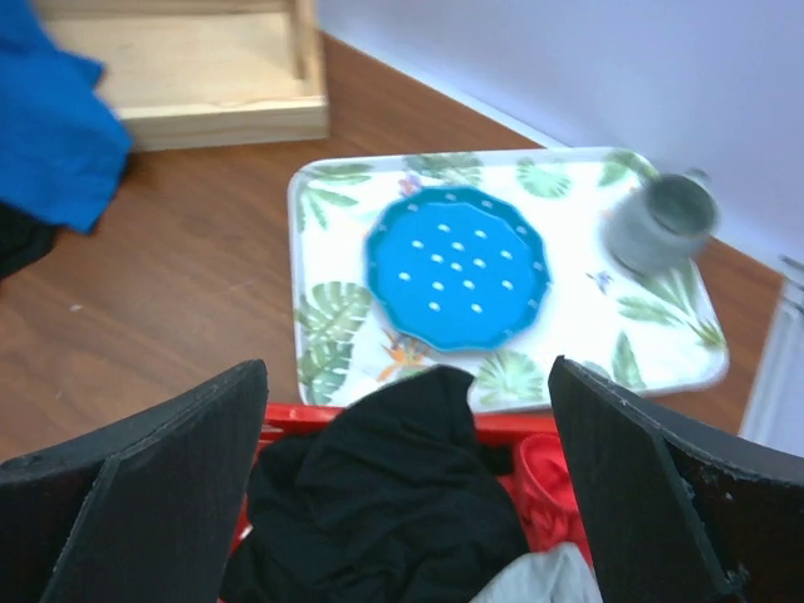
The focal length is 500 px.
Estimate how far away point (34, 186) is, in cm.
49.7
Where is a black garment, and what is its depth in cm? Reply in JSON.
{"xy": [374, 509], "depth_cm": 35.6}
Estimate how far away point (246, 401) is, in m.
0.130
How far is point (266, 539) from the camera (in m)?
0.383
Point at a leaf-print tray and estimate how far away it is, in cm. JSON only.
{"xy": [648, 333], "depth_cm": 53.4}
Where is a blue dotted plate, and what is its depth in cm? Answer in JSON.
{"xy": [459, 277], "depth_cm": 52.4}
